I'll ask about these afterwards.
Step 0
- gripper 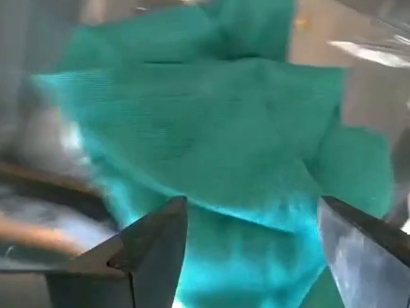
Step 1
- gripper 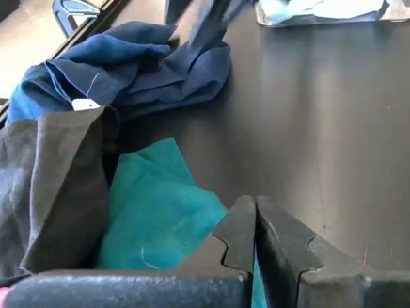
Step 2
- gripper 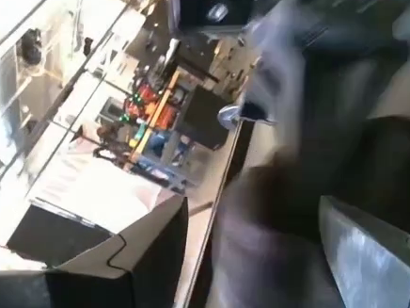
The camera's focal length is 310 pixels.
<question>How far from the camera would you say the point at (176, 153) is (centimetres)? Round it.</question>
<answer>About 408 cm.</answer>
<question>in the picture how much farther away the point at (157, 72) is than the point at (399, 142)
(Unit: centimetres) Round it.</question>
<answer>About 434 cm.</answer>
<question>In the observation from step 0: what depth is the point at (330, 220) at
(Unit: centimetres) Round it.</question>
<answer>About 9 cm.</answer>
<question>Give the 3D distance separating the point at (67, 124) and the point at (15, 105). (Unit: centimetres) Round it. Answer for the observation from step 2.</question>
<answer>About 71 cm.</answer>
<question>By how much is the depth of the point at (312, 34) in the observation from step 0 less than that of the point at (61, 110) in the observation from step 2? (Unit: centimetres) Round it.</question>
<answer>426 cm.</answer>
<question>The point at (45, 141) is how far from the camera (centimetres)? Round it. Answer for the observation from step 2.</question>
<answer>About 443 cm.</answer>
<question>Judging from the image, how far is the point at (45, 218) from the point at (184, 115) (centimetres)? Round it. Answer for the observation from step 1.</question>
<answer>About 20 cm.</answer>
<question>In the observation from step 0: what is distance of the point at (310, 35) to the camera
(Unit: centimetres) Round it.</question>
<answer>About 20 cm.</answer>
